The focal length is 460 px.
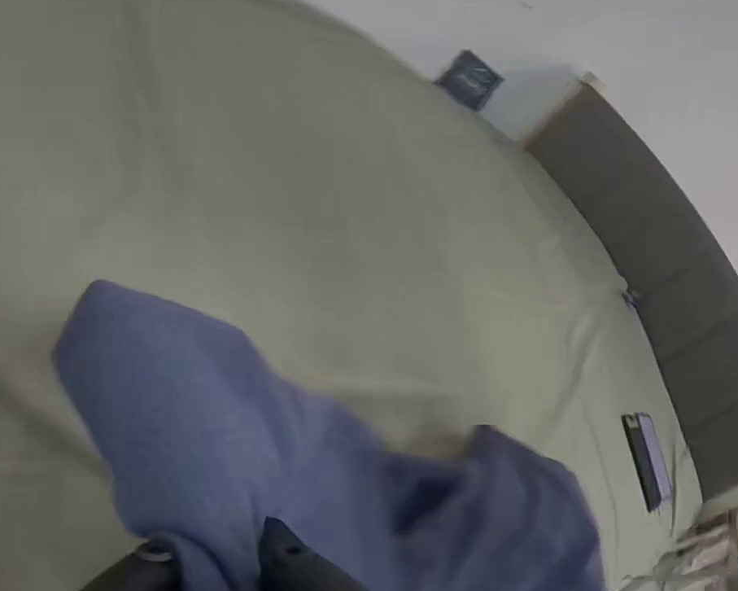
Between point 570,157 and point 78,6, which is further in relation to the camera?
point 570,157

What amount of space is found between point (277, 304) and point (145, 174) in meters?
0.12

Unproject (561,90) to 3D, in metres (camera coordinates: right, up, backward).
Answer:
(0.639, 0.630, -1.334)

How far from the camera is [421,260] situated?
41.9 centimetres

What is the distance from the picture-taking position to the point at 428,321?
14.61 inches

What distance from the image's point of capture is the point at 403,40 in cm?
111.9

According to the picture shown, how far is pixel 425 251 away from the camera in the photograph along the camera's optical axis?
0.44 m

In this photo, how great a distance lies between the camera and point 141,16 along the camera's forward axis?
38.6 centimetres

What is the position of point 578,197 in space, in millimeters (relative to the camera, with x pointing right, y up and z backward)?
(594, 268, -1219)

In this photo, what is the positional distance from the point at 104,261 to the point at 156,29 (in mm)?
320

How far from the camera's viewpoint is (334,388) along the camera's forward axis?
26.5cm

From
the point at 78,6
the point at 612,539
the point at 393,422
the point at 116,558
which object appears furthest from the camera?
the point at 612,539

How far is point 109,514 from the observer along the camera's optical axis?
14.6 centimetres

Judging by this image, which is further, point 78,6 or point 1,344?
point 78,6

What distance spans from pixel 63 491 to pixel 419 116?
0.71 meters

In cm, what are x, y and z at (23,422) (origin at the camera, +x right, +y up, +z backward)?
(-13.3, -5.0, -14.1)

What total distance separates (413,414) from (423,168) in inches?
14.02

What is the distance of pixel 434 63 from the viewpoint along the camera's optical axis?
1200mm

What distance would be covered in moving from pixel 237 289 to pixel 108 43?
0.27 metres

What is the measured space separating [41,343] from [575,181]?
1.34 metres

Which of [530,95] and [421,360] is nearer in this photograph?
[421,360]

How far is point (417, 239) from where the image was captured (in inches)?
17.24

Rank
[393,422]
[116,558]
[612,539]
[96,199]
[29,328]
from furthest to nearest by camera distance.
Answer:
[612,539] > [393,422] > [96,199] > [29,328] > [116,558]
